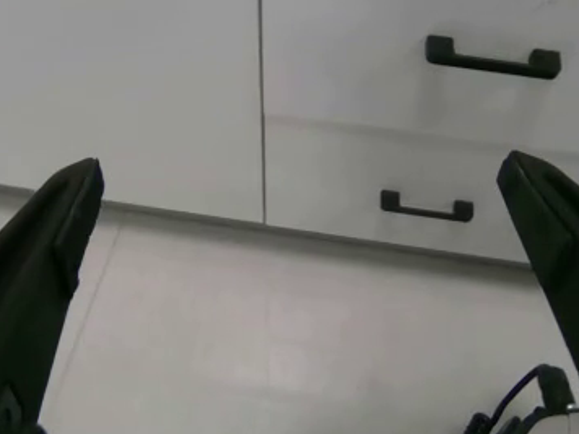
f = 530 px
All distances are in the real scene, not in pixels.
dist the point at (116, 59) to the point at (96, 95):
6.3 centimetres
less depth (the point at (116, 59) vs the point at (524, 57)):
the point at (524, 57)
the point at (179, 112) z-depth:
56.4 centimetres
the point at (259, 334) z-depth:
70.8 centimetres
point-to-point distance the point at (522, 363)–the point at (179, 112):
53.1 centimetres
